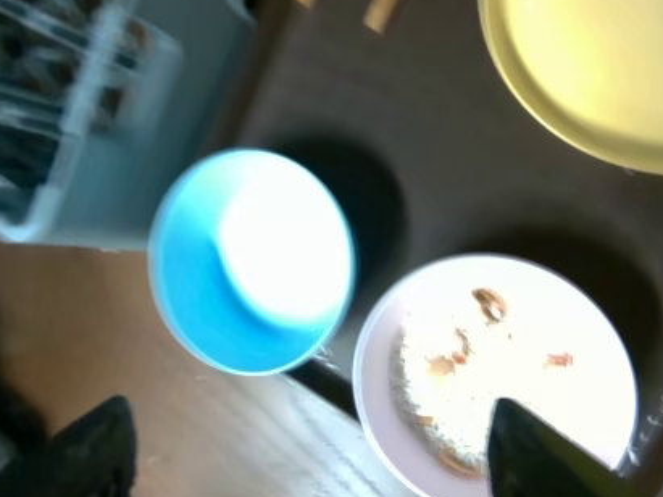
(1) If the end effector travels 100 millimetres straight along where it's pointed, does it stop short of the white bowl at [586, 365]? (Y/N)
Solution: Y
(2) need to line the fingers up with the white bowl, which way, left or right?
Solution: Right
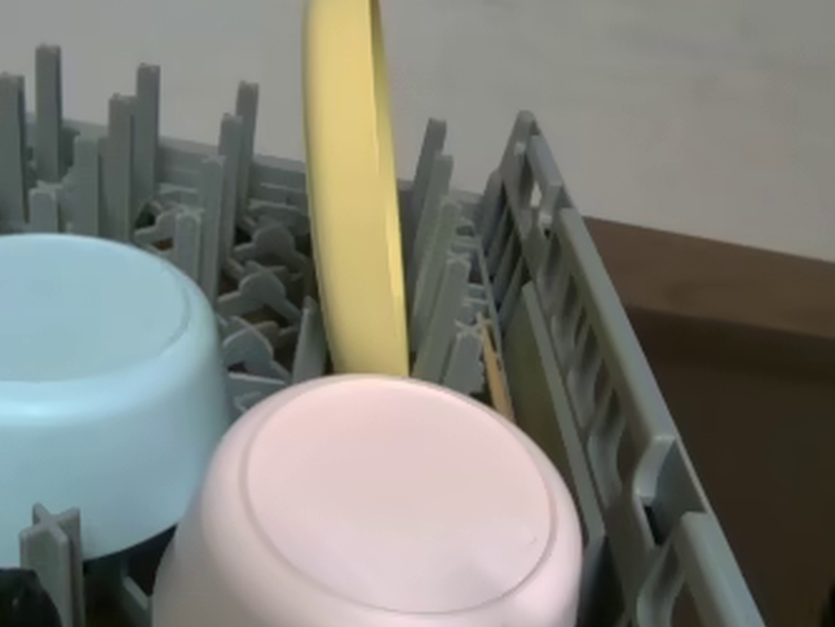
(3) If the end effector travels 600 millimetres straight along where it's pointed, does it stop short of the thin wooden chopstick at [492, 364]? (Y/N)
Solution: N
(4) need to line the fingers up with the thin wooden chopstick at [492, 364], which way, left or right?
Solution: Right
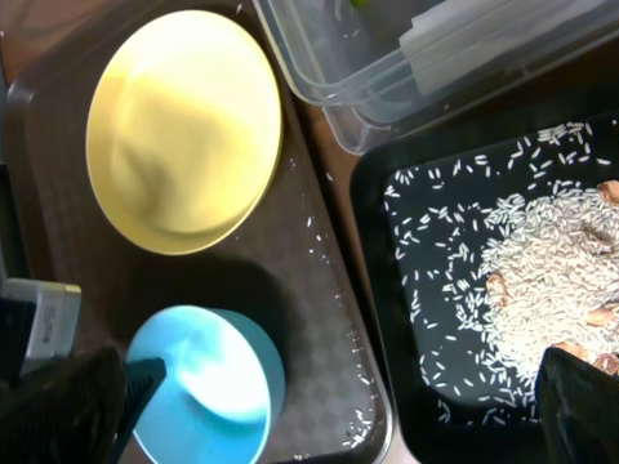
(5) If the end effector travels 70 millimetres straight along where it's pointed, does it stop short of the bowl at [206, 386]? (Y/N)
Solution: Y
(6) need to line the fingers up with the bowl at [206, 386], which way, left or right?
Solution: Left
